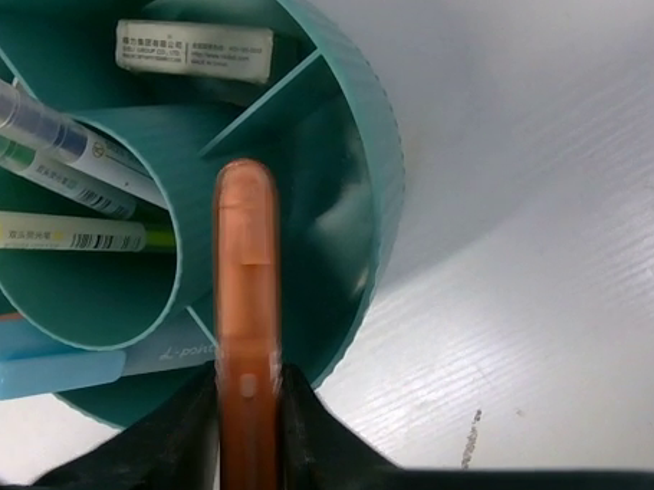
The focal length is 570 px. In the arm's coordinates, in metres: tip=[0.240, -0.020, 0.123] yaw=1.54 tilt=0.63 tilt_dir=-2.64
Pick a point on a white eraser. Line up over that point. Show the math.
White eraser: at (224, 52)
Going straight down, the gripper lands at: (334, 283)
Offset right in the image: about -0.029 m
Offset up in the image: about 0.083 m
Image right, in the arm's axes = (cos(yaw), sin(yaw)) = (cos(1.54), sin(1.54)) = (0.031, 1.000)
Image up, in the arm's axes = (-sin(yaw), cos(yaw)) = (-1.000, 0.031)
Move = offset right * image right + offset up * image up = -0.029 * (0.031, 1.000) + 0.083 * (-1.000, 0.031) = (-0.084, -0.026) m
Goal = tip + move = (0.240, -0.020) + (-0.084, -0.026) = (0.156, -0.046) m
Distance to move = sqrt((-0.084)^2 + (-0.026)^2) = 0.088 m
Already lined up (within 0.02 m)? 0.088 >= 0.02, so no
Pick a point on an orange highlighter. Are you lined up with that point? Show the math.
Orange highlighter: at (247, 265)
Going straight down, the gripper lands at: (334, 283)
Offset right in the image: about 0.010 m, ignoring height (the point only appears left of the landing spot because of the viewpoint)
Offset up in the image: about 0.037 m
Image right, in the arm's axes = (cos(yaw), sin(yaw)) = (cos(1.54), sin(1.54)) = (0.031, 1.000)
Image up, in the arm's axes = (-sin(yaw), cos(yaw)) = (-1.000, 0.031)
Move = offset right * image right + offset up * image up = 0.010 * (0.031, 1.000) + 0.037 * (-1.000, 0.031) = (-0.037, 0.011) m
Goal = tip + move = (0.240, -0.020) + (-0.037, 0.011) = (0.203, -0.009) m
Distance to move = sqrt((-0.037)^2 + 0.011^2) = 0.039 m
Lined up (within 0.02 m)? 0.039 >= 0.02, so no
